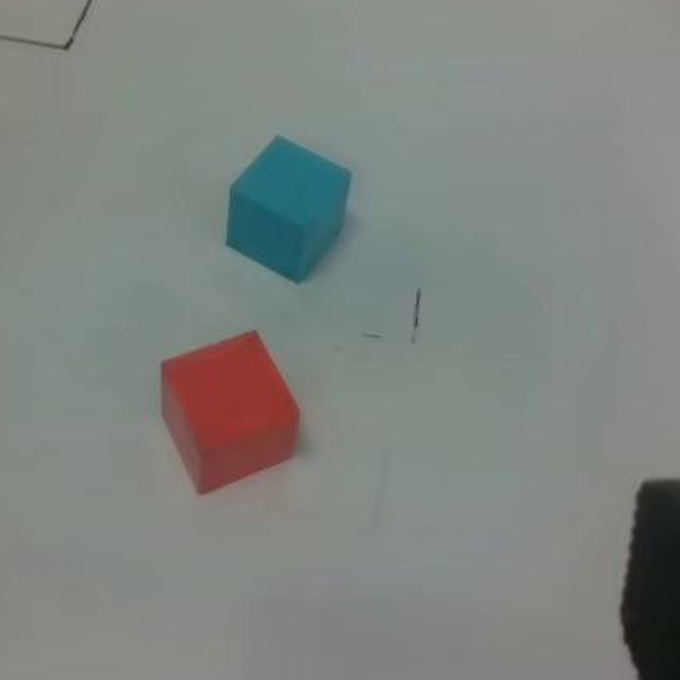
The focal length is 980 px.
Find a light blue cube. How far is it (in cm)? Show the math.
Position in the image: (287, 208)
Edge pixels: (256, 262), (316, 154)
Size in the image = sqrt((316 - 256)^2 + (262 - 154)^2) = 124 px
True size: about 5.4 cm
Distance from the camera = focal length * true size / size in the image = 980 * 5.4 / 124 = 42.7 cm
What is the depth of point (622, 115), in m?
0.526
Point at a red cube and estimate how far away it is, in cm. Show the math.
Position in the image: (229, 408)
Edge pixels: (204, 347), (255, 472)
Size in the image = sqrt((255 - 204)^2 + (472 - 347)^2) = 135 px
True size: about 5.1 cm
Distance from the camera = focal length * true size / size in the image = 980 * 5.1 / 135 = 37.0 cm
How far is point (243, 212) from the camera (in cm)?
42.4
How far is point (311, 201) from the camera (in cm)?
41.6
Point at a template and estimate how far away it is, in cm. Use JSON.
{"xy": [31, 0], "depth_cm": 54.4}
